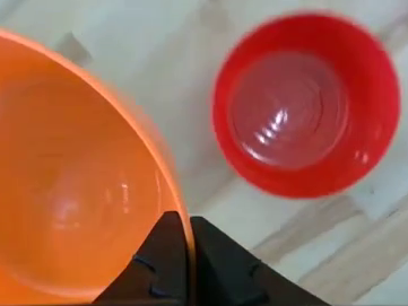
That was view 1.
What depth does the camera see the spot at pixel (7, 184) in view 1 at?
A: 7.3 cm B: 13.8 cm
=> B
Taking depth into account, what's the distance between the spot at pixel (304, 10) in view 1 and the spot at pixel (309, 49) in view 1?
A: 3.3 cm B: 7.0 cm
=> A
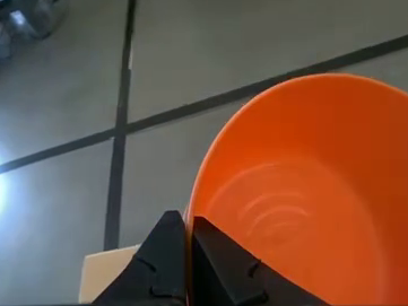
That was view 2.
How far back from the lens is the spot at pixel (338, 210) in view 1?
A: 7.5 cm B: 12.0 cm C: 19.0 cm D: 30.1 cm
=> D
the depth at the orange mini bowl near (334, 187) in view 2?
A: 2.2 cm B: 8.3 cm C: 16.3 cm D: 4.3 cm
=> C
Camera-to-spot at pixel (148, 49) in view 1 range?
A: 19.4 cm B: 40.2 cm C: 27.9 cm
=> C
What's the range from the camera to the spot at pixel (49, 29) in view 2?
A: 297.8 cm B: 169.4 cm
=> A
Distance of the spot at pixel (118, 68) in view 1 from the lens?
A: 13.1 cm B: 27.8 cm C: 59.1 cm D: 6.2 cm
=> B
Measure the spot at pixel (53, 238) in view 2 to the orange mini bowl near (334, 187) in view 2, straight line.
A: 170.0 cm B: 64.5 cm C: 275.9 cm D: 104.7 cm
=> A
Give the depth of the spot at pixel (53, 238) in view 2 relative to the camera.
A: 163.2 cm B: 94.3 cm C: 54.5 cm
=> A
